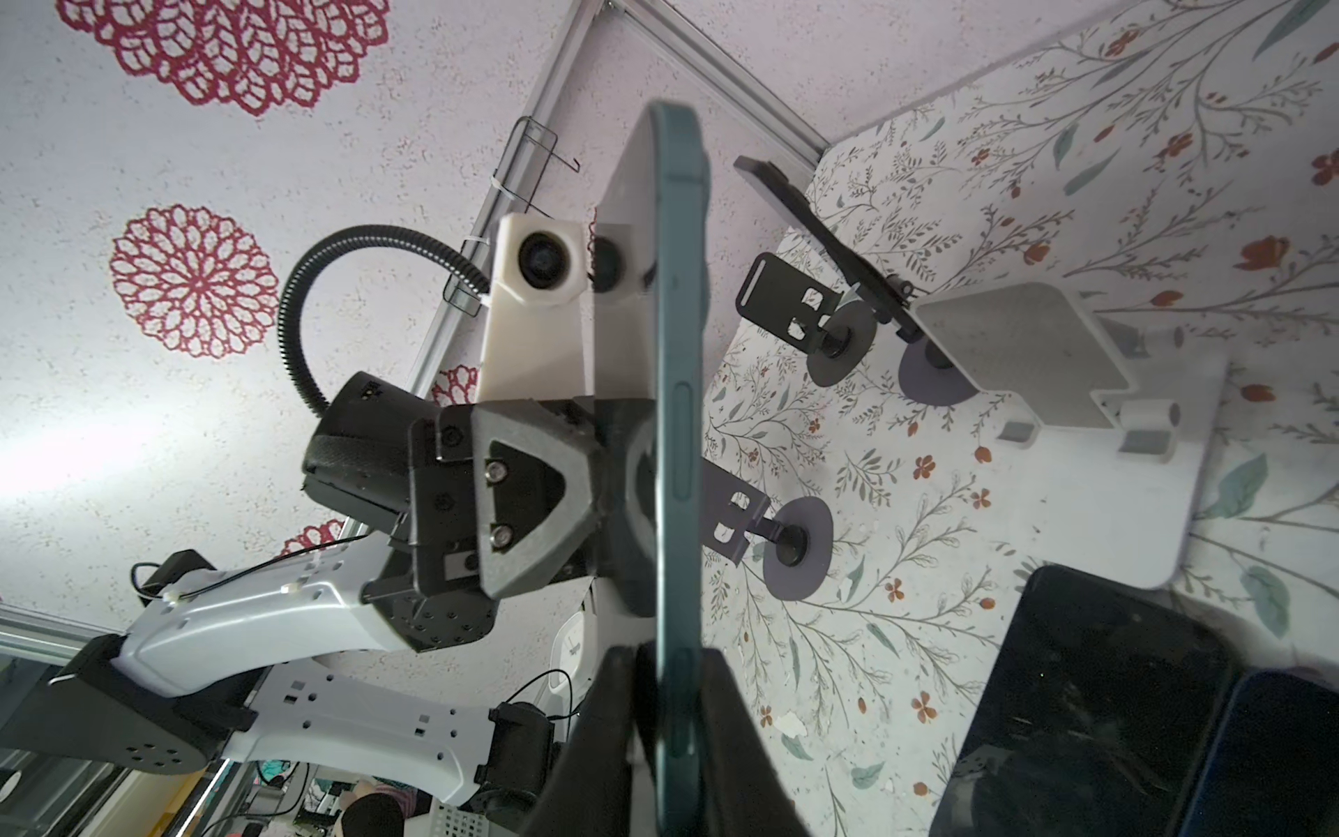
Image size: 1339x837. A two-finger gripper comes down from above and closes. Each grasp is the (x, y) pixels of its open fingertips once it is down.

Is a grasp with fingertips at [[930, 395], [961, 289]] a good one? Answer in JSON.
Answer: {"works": true}

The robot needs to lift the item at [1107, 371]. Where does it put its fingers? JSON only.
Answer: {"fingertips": [[946, 397], [1066, 266]]}

